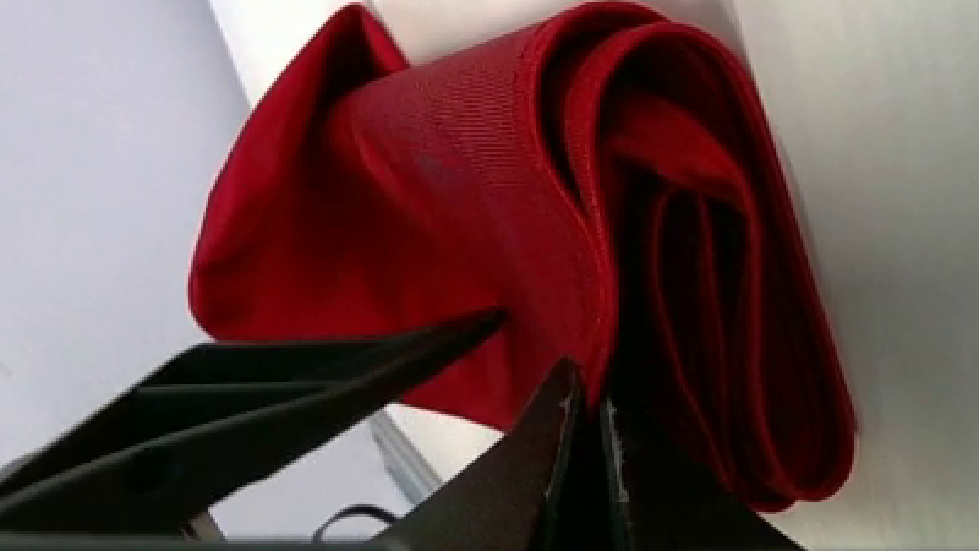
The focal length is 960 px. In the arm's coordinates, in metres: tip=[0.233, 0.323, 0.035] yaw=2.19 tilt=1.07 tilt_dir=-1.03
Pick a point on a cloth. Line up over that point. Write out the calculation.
Cloth: pixel (569, 175)
Going straight down, the gripper lands at: (707, 328)
Gap right in the image ~ -0.009 m
Gap up in the image ~ 0.034 m
Image right, in the arm's axes = (cos(yaw), sin(yaw)) = (cos(2.19), sin(2.19)) = (-0.580, 0.814)
Image up, in the arm's axes = (-sin(yaw), cos(yaw)) = (-0.814, -0.580)
Move = gap right * image right + gap up * image up = -0.009 * (-0.580, 0.814) + 0.034 * (-0.814, -0.580) = (-0.022, -0.027) m
New position = tip + move = (0.233, 0.323) + (-0.022, -0.027) = (0.211, 0.296) m
Length of the move = sqrt((-0.022)**2 + (-0.027)**2) = 0.035 m
Lined up before the move (within 0.02 m)? 0.035 >= 0.02, so no
